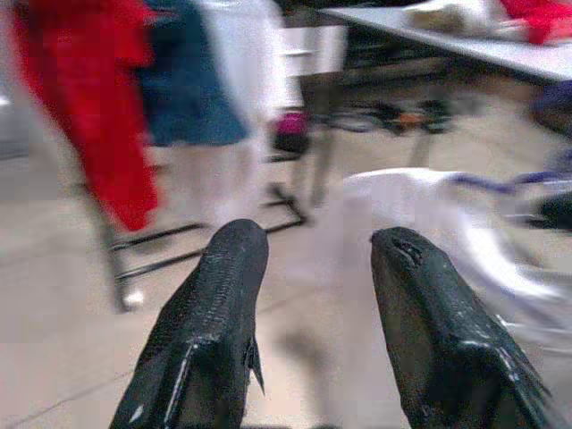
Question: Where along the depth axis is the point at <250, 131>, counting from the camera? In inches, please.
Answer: 36.1

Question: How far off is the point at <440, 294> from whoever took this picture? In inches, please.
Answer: 2.6

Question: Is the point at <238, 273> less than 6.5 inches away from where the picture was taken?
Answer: Yes

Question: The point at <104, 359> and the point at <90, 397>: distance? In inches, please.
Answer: 3.4

